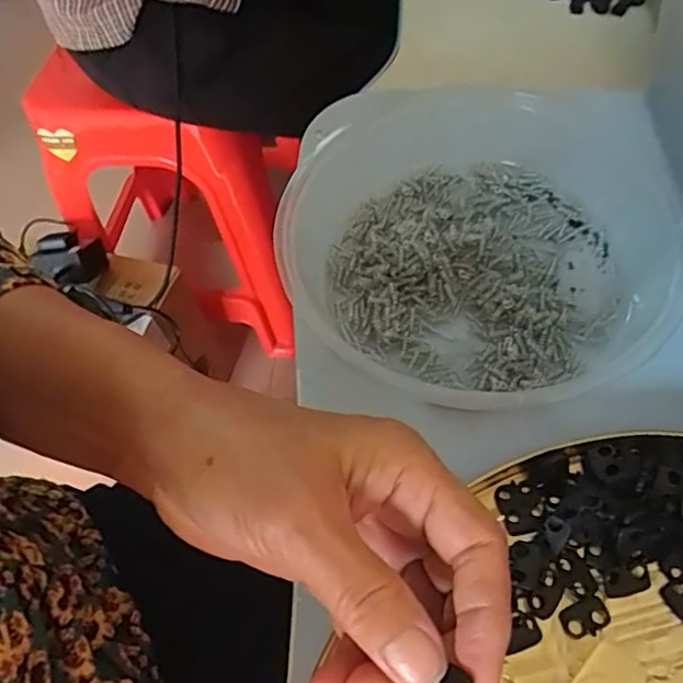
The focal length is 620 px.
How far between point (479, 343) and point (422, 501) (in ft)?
0.414

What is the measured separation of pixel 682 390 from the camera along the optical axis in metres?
0.284

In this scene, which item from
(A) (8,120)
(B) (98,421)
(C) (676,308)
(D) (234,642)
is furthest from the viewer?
(A) (8,120)

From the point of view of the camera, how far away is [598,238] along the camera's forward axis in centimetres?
33.4

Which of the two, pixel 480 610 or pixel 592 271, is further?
pixel 592 271

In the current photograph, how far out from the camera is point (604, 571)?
24.5 centimetres

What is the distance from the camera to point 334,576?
18.2cm

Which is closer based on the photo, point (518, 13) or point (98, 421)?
point (98, 421)

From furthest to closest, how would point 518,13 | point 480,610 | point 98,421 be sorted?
1. point 518,13
2. point 98,421
3. point 480,610

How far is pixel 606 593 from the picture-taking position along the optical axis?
0.792 feet

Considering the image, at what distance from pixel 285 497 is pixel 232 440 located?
0.028 metres

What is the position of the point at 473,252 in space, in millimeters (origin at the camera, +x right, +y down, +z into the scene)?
(69, -46, 327)

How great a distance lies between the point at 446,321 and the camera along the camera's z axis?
315 millimetres

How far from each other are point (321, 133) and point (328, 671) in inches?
12.37

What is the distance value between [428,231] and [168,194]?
1.123m

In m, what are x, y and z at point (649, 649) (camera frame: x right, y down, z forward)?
(0.118, 0.118, 0.229)

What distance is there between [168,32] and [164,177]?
620mm

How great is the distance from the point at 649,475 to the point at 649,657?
70 millimetres

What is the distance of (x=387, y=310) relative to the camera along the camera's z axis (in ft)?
1.019

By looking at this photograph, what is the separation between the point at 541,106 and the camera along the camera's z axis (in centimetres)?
35.7

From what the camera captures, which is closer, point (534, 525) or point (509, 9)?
point (534, 525)

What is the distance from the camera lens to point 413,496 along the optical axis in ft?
0.650

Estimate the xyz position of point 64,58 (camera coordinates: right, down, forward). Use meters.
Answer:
(-0.353, -0.360, 0.834)
